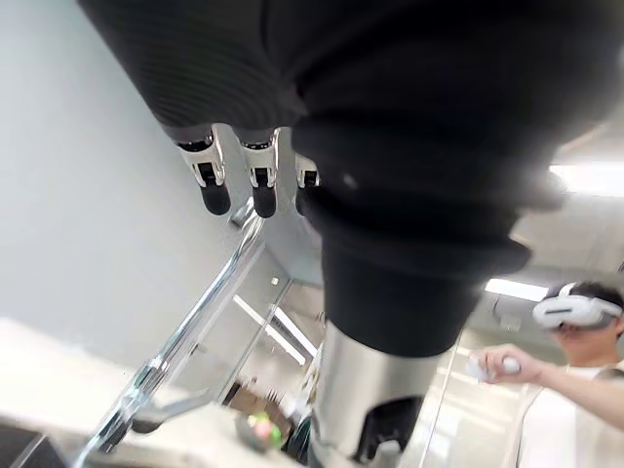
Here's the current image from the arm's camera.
Input: is point [296, 130] closer than 10cm to the camera
a) No
b) Yes
Output: b) Yes
Input: Depth of point [436, 164] from the viewer?
a) 10.5cm
b) 3.0cm
c) 1.6cm
d) 5.6cm
Output: d) 5.6cm
Input: Which is closer: point [542, 80], point [357, 441]?
a) point [542, 80]
b) point [357, 441]
Output: a) point [542, 80]
Input: Is point [417, 101] located more distant from the camera compared to point [115, 409]?
a) No
b) Yes
Output: a) No
Input: need distance point [296, 130] to point [542, 80]
a) 4.8cm
b) 10.0cm
Output: a) 4.8cm
Input: distance from camera to point [121, 414]?
a) 64.2cm
b) 28.6cm
c) 42.8cm
Output: c) 42.8cm
